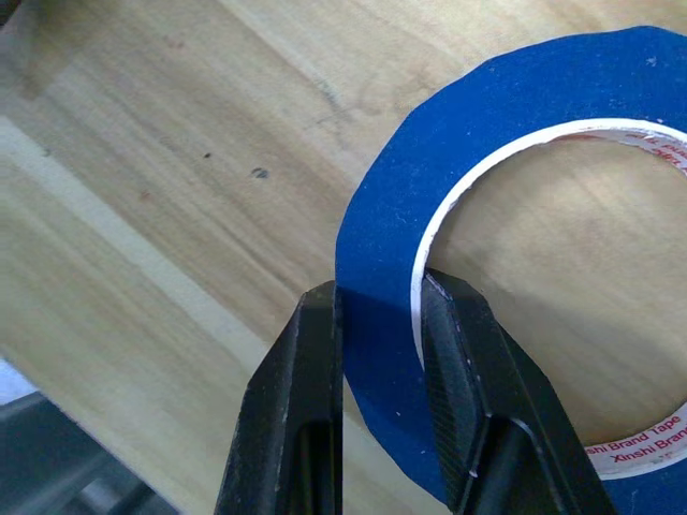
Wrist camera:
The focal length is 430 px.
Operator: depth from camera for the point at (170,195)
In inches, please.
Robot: Roughly 4.7 in.
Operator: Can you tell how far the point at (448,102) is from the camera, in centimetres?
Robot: About 9.4 cm from the camera.
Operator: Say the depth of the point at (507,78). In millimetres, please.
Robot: Estimated at 91 mm.
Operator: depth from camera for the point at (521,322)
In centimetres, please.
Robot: I'd estimate 10.6 cm.
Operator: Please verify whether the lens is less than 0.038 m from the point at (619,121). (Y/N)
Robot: N
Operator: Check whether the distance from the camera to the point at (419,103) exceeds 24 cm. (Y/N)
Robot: N
